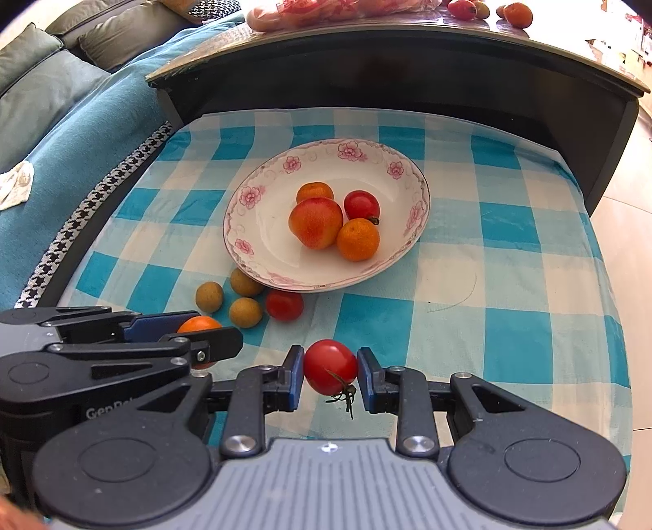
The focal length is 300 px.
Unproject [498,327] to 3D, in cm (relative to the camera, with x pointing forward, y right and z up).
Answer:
(19.8, 12.5, -3.2)

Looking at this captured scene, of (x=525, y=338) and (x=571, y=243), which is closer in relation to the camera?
(x=525, y=338)

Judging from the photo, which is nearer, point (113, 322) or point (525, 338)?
point (113, 322)

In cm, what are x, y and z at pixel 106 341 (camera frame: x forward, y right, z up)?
(14.3, -13.4, -3.4)

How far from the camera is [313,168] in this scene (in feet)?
1.009

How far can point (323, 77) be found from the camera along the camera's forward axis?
29.3cm

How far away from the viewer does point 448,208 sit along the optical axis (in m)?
0.264

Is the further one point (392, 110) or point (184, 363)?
point (392, 110)

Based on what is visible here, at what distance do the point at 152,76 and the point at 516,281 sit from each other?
497 millimetres

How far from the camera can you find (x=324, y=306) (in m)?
0.240

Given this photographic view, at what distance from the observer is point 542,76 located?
0.663 feet

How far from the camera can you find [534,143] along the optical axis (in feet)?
0.841

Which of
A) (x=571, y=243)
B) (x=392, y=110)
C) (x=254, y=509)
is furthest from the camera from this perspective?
(x=392, y=110)

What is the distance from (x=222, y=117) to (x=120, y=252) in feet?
0.758

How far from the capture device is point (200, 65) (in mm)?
279

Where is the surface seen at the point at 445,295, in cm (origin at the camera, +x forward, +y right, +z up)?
(22.2, 9.0, -0.9)

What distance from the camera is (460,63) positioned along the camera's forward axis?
0.762ft

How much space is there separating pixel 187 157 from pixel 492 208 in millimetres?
403

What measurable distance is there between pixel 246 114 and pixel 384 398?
398 millimetres

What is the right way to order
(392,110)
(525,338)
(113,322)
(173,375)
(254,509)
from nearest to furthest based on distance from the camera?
(254,509), (173,375), (113,322), (525,338), (392,110)

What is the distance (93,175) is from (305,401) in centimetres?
40.0

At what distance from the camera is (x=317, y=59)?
0.272 m

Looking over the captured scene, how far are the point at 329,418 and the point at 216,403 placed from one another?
0.127 meters
